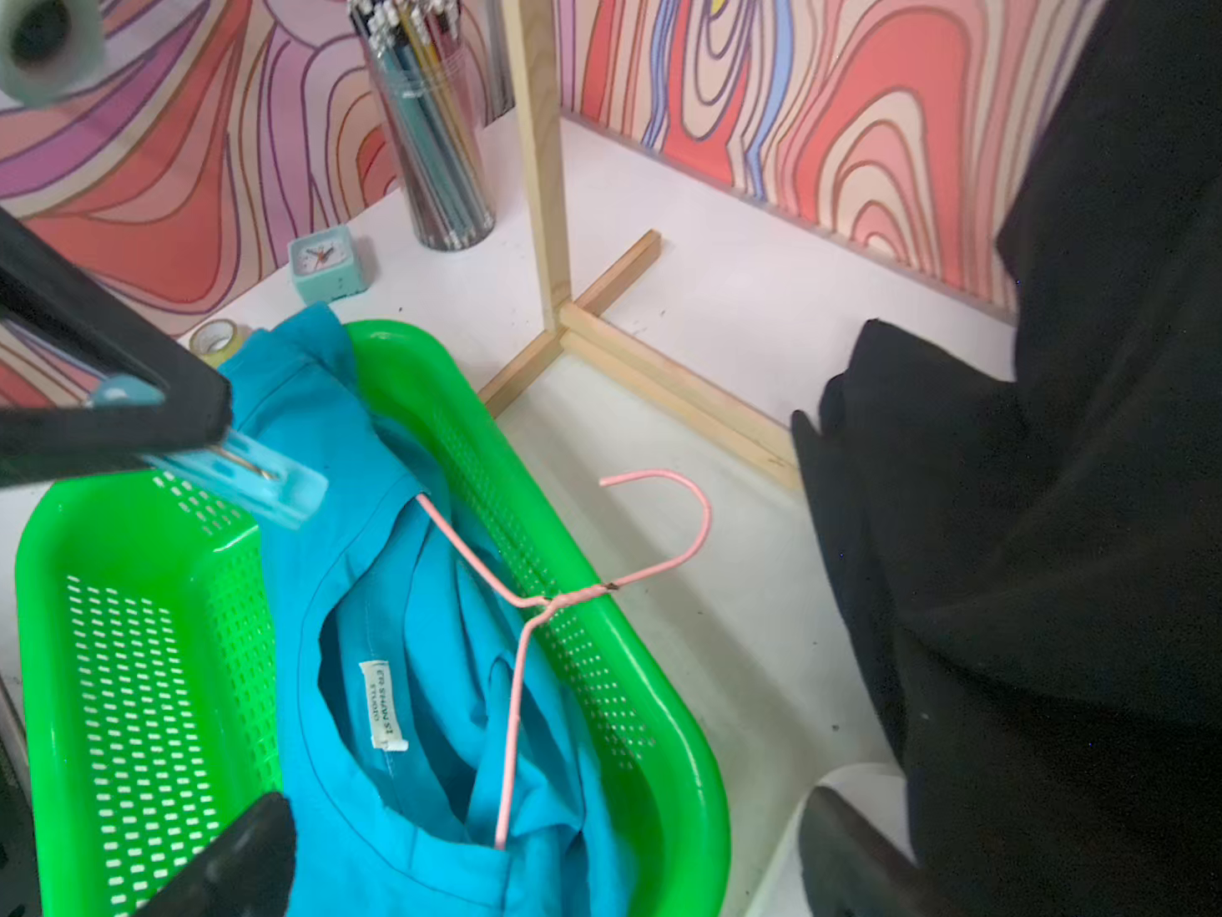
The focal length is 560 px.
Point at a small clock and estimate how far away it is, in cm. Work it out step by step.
Position in the image: (324, 265)
Endpoints: (290, 277), (356, 256)
Apparent span = sqrt((356 - 290)^2 + (277 - 256)^2) = 69 px
Actual span ≈ 6.4 cm
Depth = focal length * actual span / apparent span = 560 * 6.4 / 69 = 51.9 cm
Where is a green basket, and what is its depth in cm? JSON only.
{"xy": [146, 620], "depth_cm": 35.5}
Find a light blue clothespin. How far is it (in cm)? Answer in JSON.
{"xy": [240, 471], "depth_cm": 14.4}
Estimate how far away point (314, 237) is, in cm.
53.9
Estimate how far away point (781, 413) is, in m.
0.436
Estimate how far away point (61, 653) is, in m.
0.289
